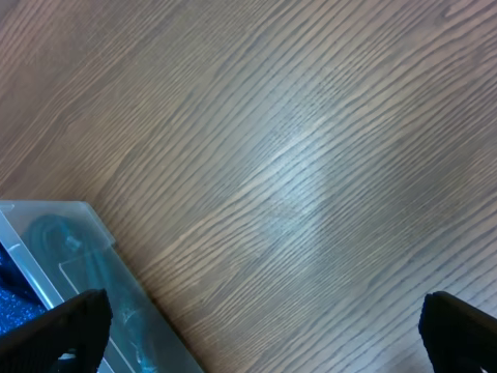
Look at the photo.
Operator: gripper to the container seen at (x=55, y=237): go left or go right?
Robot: left
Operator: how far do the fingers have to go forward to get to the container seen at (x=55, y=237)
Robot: 8.6 inches
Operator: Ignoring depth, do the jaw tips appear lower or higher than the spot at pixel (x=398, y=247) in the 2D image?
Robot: lower
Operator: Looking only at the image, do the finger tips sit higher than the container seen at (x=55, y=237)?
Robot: no
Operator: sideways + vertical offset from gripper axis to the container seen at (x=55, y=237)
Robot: 8.6 inches to the left; 4.8 inches down
